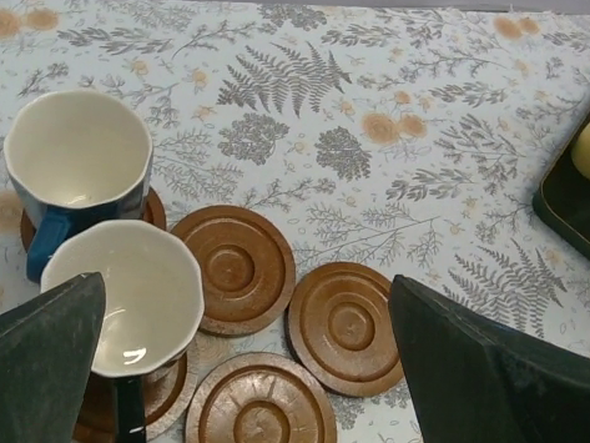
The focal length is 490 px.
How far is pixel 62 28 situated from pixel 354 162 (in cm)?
31.3

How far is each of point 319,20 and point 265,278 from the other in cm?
33.3

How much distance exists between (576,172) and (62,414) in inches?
23.51

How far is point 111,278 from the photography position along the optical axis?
0.861 ft

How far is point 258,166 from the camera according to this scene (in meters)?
0.451

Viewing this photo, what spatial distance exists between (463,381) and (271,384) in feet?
0.896

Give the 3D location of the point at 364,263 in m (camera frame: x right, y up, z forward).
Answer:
(0.061, -0.037, 0.438)

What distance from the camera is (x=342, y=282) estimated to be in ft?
1.349

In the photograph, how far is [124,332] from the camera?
25.0cm

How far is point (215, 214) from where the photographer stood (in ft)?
1.318

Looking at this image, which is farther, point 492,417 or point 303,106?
point 303,106

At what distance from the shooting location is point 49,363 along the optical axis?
0.104 meters

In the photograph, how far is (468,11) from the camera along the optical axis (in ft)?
2.177

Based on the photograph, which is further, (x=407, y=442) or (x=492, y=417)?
(x=407, y=442)

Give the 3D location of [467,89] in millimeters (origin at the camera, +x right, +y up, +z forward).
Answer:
(199, 154, 589)

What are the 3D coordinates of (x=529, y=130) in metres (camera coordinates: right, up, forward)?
(0.269, 0.105, 0.587)

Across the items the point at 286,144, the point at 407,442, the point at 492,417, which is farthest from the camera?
the point at 286,144

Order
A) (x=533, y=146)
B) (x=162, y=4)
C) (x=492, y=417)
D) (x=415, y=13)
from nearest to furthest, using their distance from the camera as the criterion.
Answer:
(x=492, y=417) < (x=162, y=4) < (x=533, y=146) < (x=415, y=13)

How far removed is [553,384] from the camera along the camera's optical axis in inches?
2.90

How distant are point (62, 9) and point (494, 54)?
50.8cm

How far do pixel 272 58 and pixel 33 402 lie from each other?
474mm

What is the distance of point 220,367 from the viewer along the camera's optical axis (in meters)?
0.349

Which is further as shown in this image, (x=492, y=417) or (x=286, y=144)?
(x=286, y=144)
